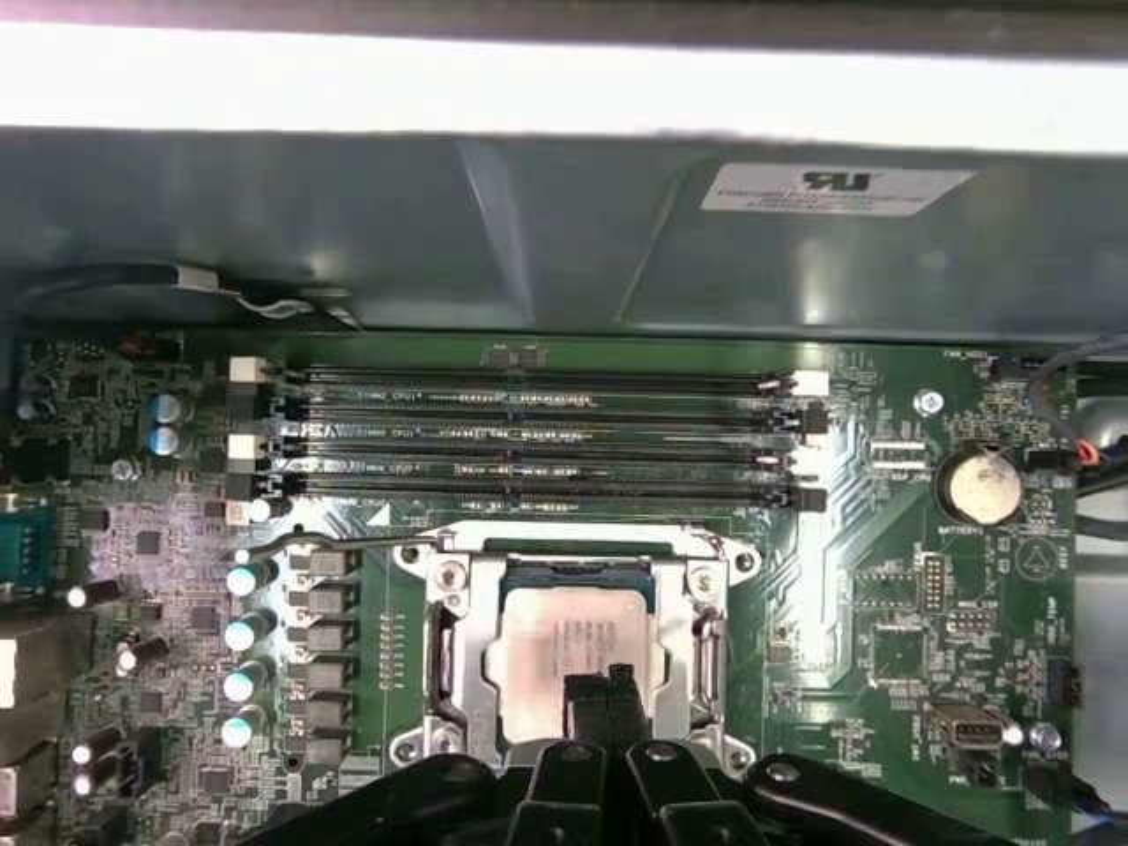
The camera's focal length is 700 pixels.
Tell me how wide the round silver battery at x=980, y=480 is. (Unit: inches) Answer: roughly 0.9 in
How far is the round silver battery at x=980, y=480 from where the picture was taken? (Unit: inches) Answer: I'd estimate 7.6 in.
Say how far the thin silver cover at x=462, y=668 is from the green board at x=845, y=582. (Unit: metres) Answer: Just about 0.110 m.
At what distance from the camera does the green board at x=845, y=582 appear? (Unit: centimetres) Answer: It's about 19.8 cm away.
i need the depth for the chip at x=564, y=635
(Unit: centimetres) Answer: That's 18.9 cm.
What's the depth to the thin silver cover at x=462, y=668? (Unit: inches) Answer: Approximately 7.5 in.
